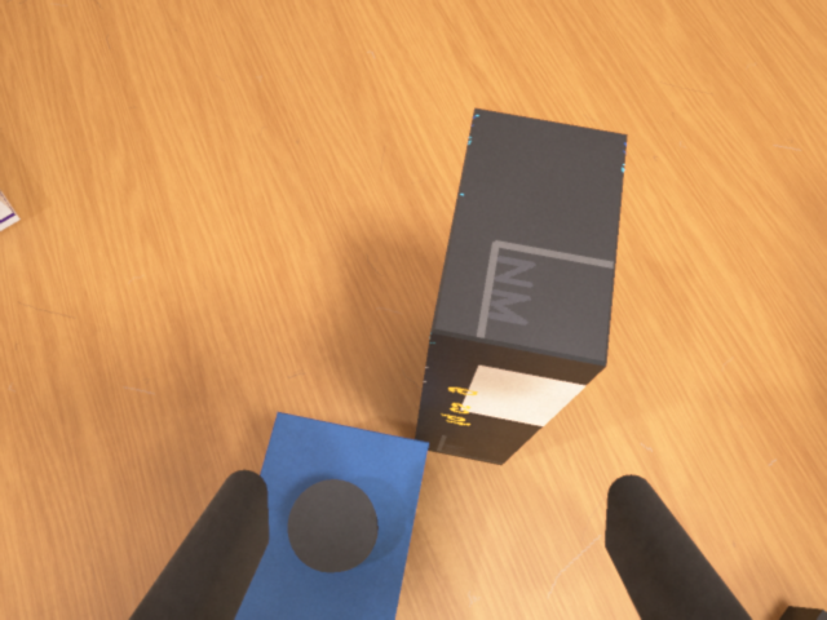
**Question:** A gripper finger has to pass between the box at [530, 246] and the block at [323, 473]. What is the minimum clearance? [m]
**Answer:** 0.008 metres

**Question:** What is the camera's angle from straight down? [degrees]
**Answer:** 21°

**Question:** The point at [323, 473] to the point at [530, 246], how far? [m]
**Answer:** 0.107 metres

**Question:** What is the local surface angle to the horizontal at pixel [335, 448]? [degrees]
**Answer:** 0°

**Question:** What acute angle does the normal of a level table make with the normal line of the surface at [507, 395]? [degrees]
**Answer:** 90°

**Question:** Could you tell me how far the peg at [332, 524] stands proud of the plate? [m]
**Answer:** 0.017 metres

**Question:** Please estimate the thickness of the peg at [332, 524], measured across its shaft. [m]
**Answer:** 0.026 metres

